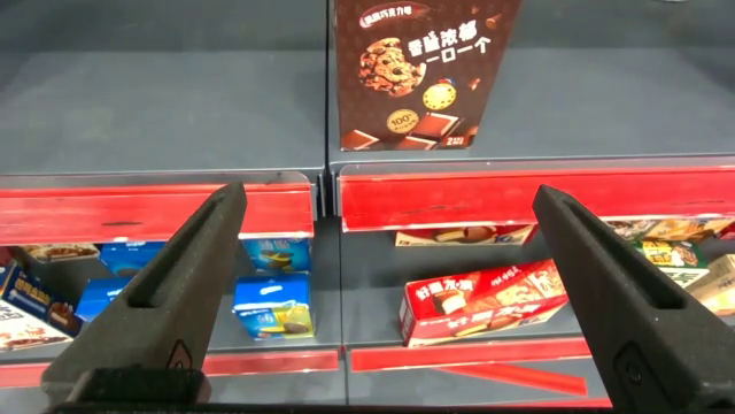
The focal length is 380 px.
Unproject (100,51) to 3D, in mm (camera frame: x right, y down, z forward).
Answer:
(-227, -134, 320)

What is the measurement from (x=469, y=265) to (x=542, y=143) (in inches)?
15.83

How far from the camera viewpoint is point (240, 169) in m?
0.249

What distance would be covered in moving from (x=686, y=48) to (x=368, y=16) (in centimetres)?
32.3

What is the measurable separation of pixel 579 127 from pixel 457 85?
0.118 metres

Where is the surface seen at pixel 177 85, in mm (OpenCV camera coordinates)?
(-149, -97, 296)

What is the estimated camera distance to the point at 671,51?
1.078 feet

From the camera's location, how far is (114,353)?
66 mm

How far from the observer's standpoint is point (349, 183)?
24.9 cm

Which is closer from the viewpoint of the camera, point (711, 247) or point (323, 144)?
point (323, 144)

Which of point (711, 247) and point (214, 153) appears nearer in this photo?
point (214, 153)

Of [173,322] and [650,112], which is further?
[650,112]

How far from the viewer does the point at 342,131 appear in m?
0.241

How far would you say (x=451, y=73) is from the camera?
0.685ft

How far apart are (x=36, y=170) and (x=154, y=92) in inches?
3.75

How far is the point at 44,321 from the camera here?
19.52 inches

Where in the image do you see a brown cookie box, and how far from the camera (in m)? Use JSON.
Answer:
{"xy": [419, 75], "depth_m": 0.209}

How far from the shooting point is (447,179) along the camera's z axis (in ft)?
0.823
